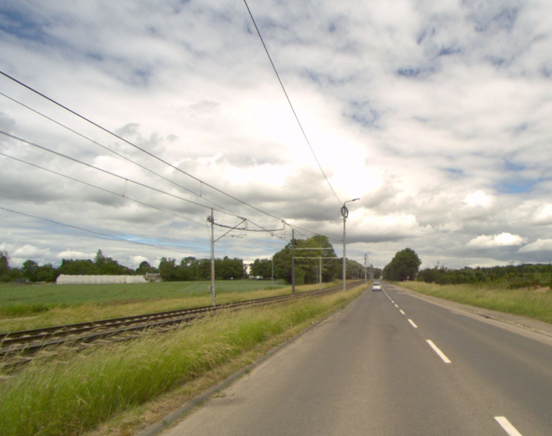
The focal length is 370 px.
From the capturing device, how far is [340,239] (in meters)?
32.7

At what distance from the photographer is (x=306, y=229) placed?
33875mm

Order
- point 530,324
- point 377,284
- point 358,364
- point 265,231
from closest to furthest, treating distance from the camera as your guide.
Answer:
1. point 358,364
2. point 530,324
3. point 265,231
4. point 377,284

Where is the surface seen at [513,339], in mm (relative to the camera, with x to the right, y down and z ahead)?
(6819, 3405, 9239)

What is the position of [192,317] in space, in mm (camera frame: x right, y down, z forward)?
(-4385, 5455, 21909)

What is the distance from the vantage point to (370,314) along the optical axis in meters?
18.7

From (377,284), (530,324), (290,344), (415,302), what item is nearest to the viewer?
(290,344)

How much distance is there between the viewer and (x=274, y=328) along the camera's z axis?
9102 millimetres

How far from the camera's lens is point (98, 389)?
15.4 ft

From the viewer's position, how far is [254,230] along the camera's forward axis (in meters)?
35.4

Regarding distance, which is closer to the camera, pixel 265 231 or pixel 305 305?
pixel 305 305

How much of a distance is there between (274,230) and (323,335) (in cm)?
2317

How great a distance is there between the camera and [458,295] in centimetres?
2880

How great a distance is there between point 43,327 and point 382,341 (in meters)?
15.8

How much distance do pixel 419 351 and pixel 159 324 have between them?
43.5 feet

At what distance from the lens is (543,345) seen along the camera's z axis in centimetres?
819

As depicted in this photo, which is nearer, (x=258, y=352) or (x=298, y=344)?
(x=258, y=352)

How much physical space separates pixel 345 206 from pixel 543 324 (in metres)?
22.3

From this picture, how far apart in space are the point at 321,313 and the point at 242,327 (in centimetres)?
1123

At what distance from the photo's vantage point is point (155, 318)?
21.8 metres

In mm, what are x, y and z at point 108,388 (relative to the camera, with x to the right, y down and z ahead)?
(-1838, 1946, 4631)

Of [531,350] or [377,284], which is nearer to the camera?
[531,350]

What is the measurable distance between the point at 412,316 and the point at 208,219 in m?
23.2
